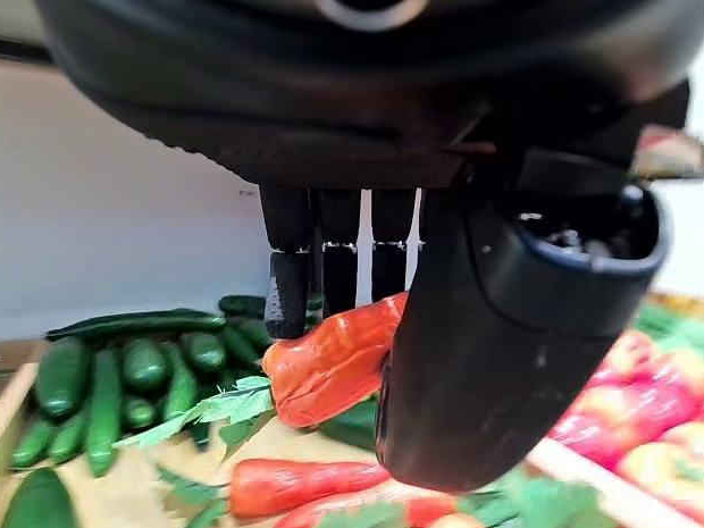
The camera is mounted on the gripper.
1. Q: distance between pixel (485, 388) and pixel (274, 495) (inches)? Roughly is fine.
~11 in.
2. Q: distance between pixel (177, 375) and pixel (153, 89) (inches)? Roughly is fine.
~16 in.
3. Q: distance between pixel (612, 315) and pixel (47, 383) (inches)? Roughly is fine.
~20 in.
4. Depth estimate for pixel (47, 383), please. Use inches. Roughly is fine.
~15 in.
